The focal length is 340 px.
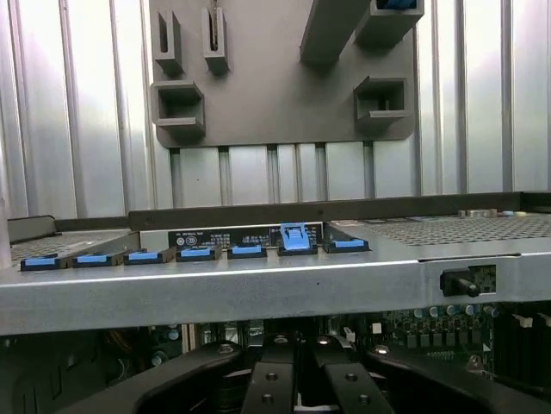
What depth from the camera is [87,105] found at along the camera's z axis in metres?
0.275

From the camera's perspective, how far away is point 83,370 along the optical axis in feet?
0.612

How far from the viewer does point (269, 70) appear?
274 millimetres

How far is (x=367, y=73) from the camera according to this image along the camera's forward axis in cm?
27.7

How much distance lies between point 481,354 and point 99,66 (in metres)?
0.390

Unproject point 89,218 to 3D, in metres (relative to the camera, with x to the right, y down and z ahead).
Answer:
(-0.153, 0.006, 0.279)

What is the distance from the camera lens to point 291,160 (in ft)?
0.921

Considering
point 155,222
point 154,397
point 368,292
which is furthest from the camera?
point 155,222

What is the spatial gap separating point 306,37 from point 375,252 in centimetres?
19.3

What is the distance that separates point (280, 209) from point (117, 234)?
123 millimetres

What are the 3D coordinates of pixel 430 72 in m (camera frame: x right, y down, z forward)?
(0.130, -0.116, 0.281)

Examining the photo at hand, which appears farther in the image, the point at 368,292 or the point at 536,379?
the point at 536,379

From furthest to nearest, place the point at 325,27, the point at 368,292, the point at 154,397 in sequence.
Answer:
the point at 325,27
the point at 368,292
the point at 154,397

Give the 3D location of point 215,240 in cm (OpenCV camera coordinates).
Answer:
(-4.6, 2.2, 26.4)

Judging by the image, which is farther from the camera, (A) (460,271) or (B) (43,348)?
(B) (43,348)

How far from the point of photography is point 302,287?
0.114 meters

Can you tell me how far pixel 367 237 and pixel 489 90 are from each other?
0.208 m

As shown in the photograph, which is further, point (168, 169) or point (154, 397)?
point (168, 169)

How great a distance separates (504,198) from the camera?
270 millimetres

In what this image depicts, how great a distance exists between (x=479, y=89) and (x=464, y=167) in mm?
67

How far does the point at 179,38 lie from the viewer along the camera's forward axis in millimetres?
261

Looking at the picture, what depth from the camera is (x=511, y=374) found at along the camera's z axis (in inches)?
10.77

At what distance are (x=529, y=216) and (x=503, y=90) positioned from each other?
11.4 centimetres
